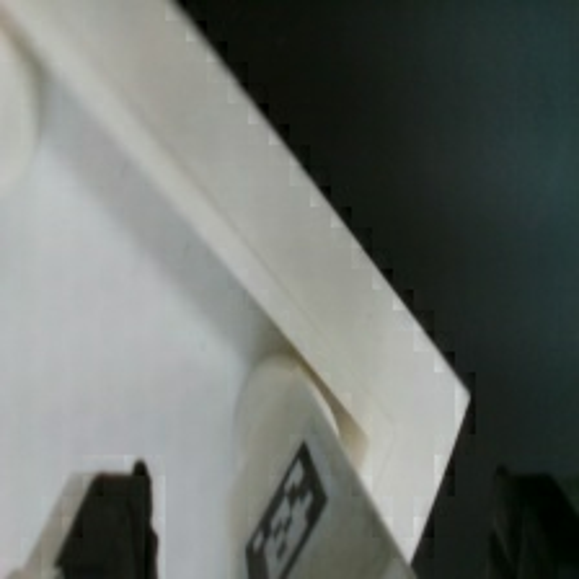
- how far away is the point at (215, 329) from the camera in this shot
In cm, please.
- 14.8 cm.
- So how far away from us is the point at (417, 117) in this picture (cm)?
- 16.0 cm.
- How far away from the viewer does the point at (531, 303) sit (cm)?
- 17.8 cm.
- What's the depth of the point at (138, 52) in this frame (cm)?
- 11.3 cm.
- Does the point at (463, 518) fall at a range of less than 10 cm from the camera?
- No.
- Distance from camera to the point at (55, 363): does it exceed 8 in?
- No.
